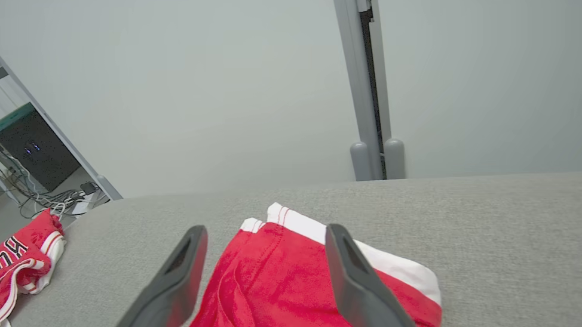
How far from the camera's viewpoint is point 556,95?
1.687 feet

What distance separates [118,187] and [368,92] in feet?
3.095

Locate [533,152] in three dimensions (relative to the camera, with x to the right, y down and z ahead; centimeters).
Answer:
(44.2, -1.9, 57.7)

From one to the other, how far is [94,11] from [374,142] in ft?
2.310

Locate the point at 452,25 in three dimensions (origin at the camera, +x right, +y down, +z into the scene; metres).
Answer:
(0.252, -0.216, 0.499)

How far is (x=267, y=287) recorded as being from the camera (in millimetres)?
205

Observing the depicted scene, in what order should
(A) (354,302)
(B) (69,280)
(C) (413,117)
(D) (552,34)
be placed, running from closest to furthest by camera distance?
1. (A) (354,302)
2. (B) (69,280)
3. (D) (552,34)
4. (C) (413,117)

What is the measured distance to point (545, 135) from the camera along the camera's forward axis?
1.820 feet

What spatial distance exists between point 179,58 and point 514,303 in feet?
2.301

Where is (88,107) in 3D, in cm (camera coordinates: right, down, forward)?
(-61.4, -17.2, 84.5)

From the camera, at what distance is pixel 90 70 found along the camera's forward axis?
2.483 ft

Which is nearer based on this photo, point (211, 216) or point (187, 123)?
point (211, 216)

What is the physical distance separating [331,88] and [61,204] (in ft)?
4.664

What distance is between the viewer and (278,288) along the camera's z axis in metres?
0.203

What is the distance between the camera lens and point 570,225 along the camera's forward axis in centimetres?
24.7

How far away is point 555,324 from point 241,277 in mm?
204

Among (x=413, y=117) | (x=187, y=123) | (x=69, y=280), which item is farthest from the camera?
(x=187, y=123)

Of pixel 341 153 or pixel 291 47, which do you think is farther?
pixel 341 153

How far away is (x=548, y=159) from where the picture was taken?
577 mm

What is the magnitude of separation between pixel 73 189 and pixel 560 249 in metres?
1.843

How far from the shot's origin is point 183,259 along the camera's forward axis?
8.4 cm

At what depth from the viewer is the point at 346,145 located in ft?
2.256

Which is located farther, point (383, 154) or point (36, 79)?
point (36, 79)
